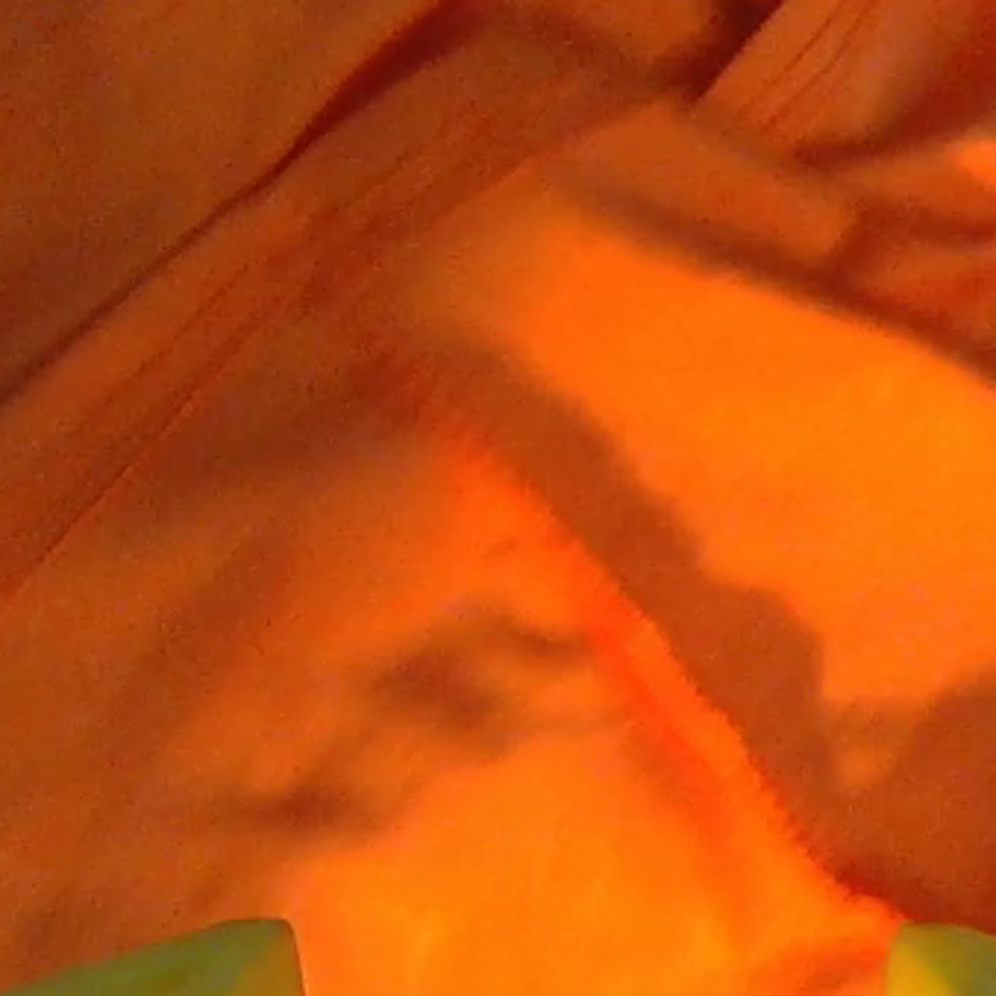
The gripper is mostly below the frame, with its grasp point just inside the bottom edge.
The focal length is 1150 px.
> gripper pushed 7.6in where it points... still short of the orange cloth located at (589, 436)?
no
